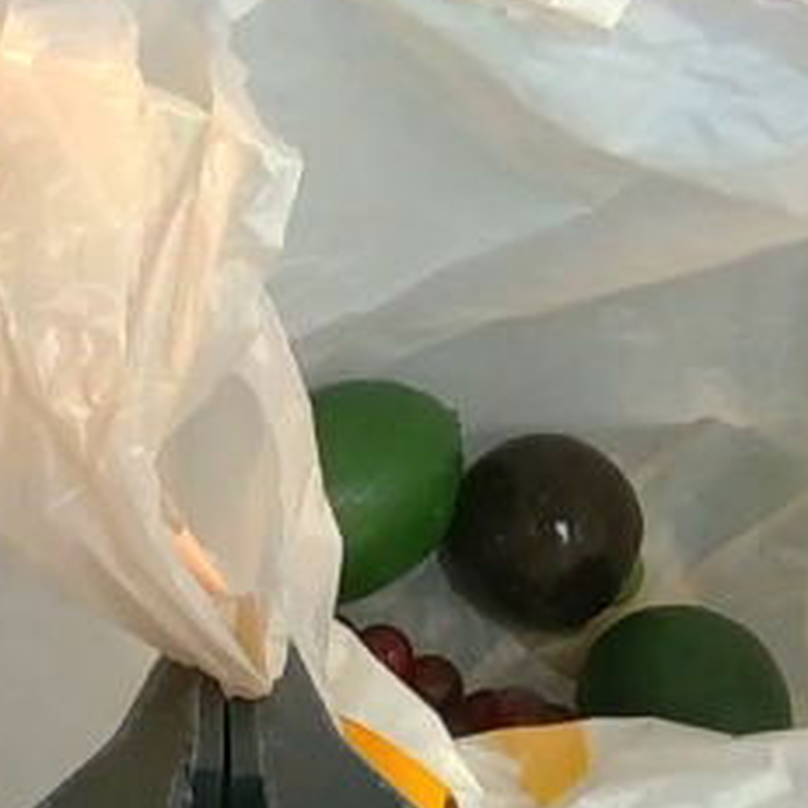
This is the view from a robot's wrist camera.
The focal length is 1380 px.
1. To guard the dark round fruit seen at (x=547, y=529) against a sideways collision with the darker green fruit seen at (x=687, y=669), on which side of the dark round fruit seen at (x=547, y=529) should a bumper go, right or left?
right
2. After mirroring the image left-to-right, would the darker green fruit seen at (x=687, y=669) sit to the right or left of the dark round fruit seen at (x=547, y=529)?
left
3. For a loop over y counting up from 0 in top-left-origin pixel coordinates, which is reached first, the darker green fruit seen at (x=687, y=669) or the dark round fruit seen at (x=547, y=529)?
the dark round fruit
